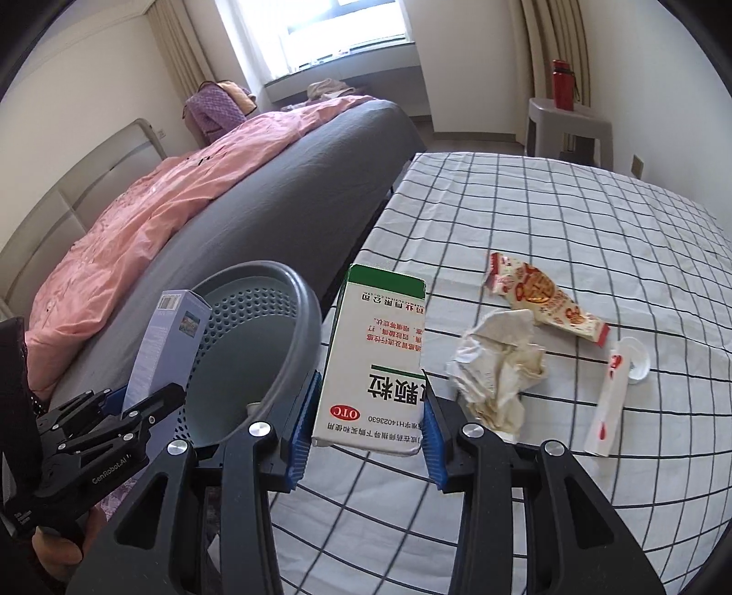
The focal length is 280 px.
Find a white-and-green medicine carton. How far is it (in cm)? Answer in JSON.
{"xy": [372, 399], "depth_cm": 9.5}
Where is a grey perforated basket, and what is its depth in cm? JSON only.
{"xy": [260, 343], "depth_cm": 42.8}
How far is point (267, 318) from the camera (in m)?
0.399
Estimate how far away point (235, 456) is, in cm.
6.3
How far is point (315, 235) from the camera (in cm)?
60.2
